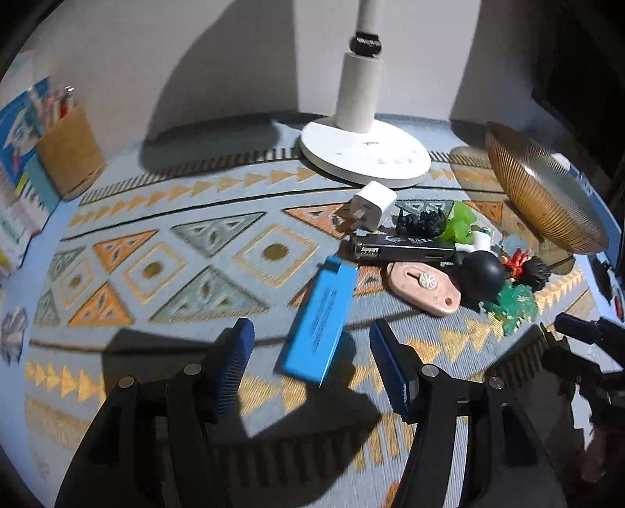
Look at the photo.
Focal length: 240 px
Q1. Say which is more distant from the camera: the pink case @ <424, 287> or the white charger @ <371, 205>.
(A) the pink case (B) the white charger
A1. B

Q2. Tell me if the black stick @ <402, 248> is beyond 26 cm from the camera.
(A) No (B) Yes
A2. A

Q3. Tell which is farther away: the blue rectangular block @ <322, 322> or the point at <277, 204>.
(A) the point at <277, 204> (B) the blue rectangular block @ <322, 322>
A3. A

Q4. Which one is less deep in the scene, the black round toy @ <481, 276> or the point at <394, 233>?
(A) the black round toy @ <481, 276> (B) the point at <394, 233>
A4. A

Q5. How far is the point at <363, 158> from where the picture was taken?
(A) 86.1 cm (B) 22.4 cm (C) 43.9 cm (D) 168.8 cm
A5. B

